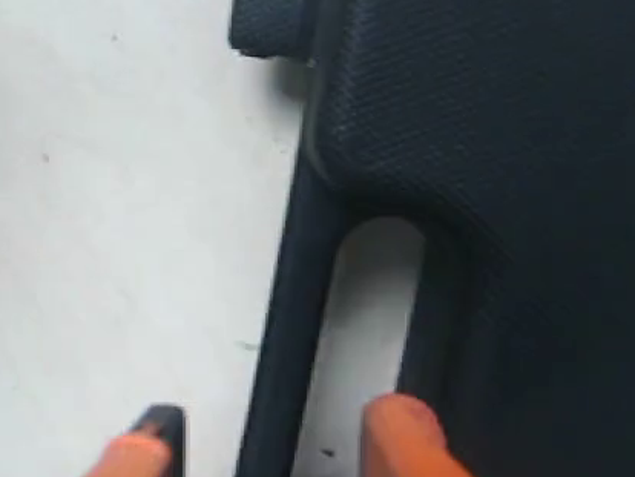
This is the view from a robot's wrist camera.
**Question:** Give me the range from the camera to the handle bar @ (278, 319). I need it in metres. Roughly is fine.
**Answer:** 0.16

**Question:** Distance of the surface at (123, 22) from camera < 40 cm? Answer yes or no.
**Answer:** yes

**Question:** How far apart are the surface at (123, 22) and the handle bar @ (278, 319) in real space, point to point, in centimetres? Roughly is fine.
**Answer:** 10

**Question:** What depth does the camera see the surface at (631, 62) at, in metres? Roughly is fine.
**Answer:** 0.15

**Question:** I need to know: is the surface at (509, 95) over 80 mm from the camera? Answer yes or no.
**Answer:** yes

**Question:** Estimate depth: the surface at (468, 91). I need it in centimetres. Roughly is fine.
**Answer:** 15

